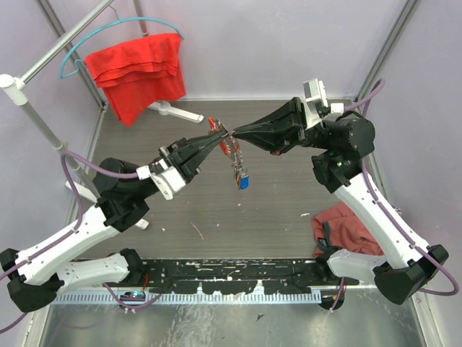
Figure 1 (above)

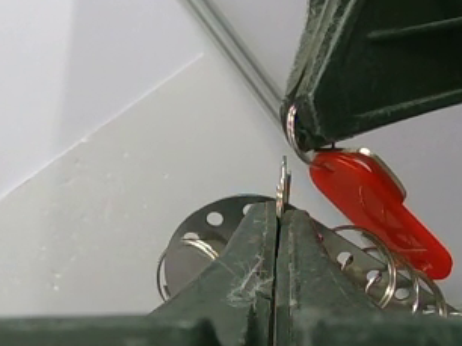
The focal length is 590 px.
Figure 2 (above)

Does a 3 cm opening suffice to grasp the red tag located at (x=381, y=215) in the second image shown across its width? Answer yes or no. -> Yes
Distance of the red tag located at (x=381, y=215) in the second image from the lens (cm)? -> Around 15.2 cm
